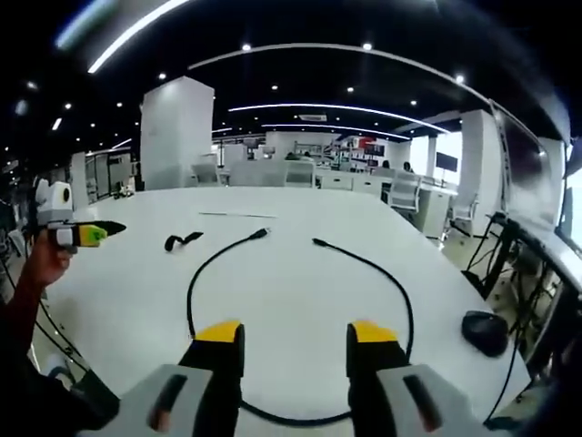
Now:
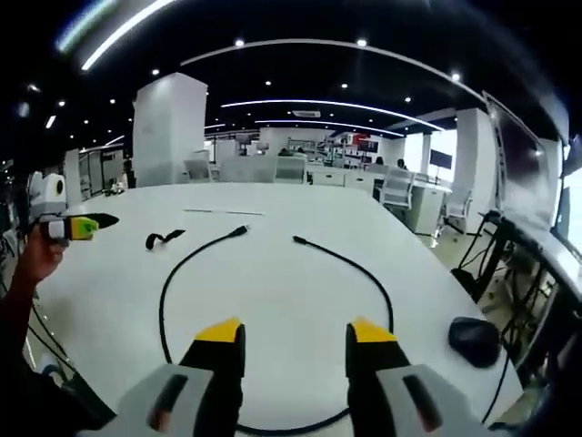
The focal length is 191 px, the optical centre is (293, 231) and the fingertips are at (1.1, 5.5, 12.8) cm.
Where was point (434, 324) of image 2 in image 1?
[447, 319]
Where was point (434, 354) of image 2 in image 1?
[448, 345]
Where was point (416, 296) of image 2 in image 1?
[430, 293]
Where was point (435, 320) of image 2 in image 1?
[448, 315]
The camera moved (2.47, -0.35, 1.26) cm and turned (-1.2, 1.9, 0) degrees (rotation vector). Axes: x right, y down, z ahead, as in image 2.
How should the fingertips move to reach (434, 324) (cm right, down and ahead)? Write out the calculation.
In image 1: (447, 319)
Lens distortion: too large to triangulate
Depth by eye: about 18.3 cm
Right of the camera: about 19.1 cm
Down from the camera: about 12.5 cm
From the fingertips = (right, down, depth) - fingertips = (19.1, 12.5, 18.3) - (1.1, 5.5, 12.8) = (18.0, 7.0, 5.5) cm
Between the fingers? no
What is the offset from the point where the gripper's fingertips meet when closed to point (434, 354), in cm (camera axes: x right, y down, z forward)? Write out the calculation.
In image 1: (448, 345)
Lens distortion: too large to triangulate
Depth by eye: about 14.0 cm
Right of the camera: about 16.3 cm
Down from the camera: about 14.2 cm
From the fingertips = (right, down, depth) - fingertips = (16.3, 14.2, 14.0) - (1.1, 5.5, 12.8) = (15.2, 8.7, 1.2) cm
Between the fingers? no
